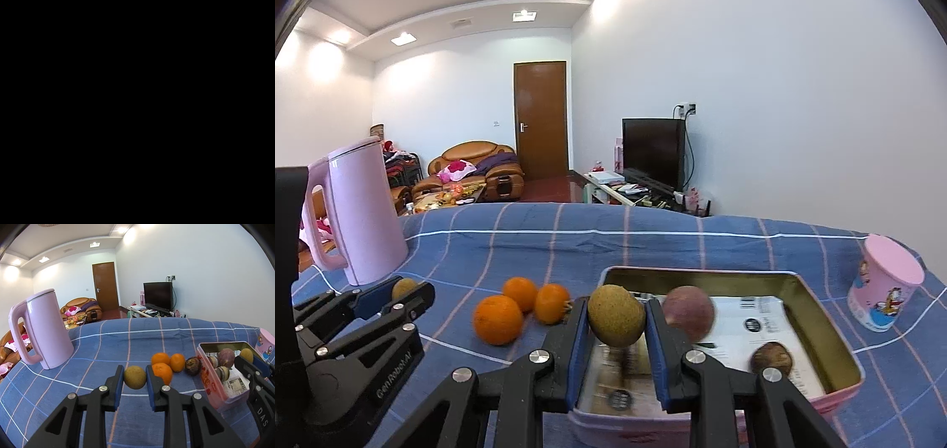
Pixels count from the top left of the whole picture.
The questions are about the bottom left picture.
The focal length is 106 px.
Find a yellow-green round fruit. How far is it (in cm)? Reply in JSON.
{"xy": [135, 378], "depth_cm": 10.3}
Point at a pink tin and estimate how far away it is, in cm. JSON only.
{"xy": [209, 382], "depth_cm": 14.2}
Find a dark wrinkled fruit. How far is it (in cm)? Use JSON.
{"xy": [193, 366], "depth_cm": 18.0}
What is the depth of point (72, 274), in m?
2.83
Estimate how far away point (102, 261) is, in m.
3.11
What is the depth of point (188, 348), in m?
0.25
